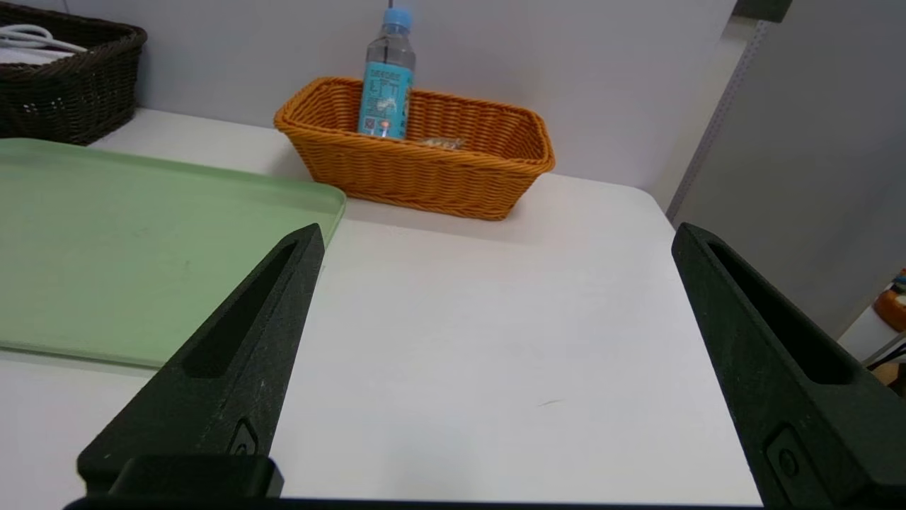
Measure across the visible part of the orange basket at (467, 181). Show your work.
Actual size ~ 26.7 cm
Opposite edges: (275, 125), (548, 171)
Size in pixels = sqrt((548 - 275)**2 + (171 - 125)**2) = 277 px
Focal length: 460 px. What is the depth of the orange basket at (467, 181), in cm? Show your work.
Distance from the camera = focal length * actual size / size in pixels = 460 * 26.7 / 277 = 44.3 cm
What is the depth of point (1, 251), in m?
0.35
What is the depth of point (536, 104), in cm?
61.2
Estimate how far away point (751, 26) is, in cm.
59.9
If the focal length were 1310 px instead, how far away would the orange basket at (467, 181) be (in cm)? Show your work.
Distance from the camera = focal length * actual size / size in pixels = 1310 * 26.7 / 277 = 126.3 cm
